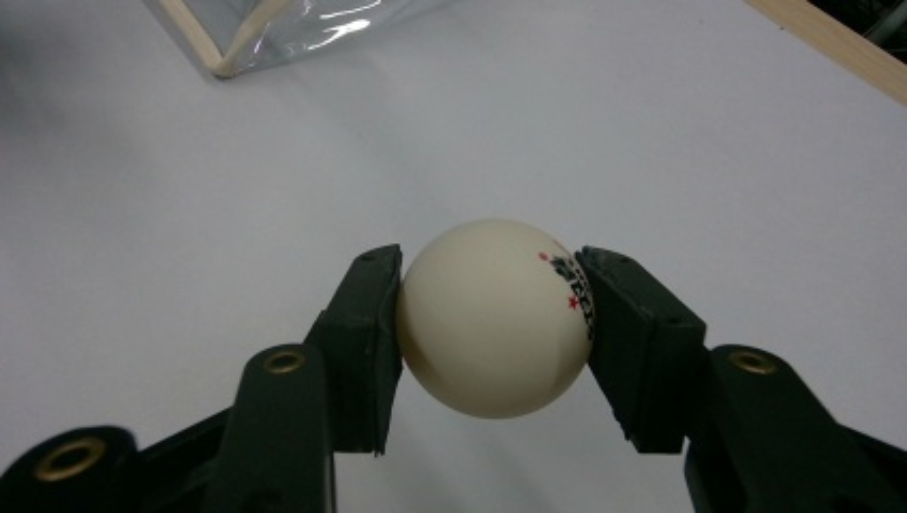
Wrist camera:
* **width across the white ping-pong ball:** 34 mm
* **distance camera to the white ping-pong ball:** 73 mm
